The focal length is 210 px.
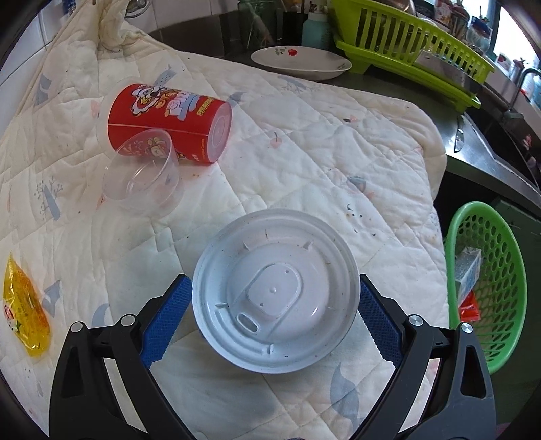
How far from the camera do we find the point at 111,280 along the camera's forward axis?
0.127 m

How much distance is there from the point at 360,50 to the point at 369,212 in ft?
1.136

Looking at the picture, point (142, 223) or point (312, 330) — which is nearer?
point (312, 330)

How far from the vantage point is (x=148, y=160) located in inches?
7.27

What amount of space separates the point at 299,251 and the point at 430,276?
11.3 centimetres

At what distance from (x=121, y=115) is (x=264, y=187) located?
143 millimetres

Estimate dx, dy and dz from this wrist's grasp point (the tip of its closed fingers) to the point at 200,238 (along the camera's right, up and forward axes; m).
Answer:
(-0.052, 0.021, 0.015)

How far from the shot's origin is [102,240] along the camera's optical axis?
143 mm

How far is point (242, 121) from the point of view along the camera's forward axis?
0.211 metres

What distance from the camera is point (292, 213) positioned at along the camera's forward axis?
129 millimetres

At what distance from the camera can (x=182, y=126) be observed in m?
0.136

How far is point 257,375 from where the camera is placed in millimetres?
100

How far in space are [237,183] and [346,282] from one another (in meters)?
0.113

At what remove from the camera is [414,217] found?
0.152 m

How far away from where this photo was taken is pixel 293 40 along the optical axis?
398 mm

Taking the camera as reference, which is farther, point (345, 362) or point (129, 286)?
point (129, 286)

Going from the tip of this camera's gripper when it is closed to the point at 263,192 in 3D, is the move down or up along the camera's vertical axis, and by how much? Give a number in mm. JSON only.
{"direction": "up", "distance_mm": 56}

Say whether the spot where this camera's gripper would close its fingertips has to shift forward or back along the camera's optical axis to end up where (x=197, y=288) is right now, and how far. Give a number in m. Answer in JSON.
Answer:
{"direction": "back", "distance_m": 0.023}

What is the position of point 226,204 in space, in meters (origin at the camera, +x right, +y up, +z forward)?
(-0.036, 0.011, 0.159)

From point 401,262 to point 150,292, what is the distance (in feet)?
0.607

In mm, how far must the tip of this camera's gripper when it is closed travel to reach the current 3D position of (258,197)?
61

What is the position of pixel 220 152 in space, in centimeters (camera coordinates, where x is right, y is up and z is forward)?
(-4.8, 6.2, 18.4)

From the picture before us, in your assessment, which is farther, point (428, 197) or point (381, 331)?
point (428, 197)

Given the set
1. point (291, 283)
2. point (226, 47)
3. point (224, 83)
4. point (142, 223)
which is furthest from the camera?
point (226, 47)

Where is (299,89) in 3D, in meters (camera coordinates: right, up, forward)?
(0.037, 0.175, 0.243)

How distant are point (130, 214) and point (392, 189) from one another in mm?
238

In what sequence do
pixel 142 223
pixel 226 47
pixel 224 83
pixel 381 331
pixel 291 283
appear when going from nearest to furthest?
pixel 381 331
pixel 291 283
pixel 142 223
pixel 224 83
pixel 226 47
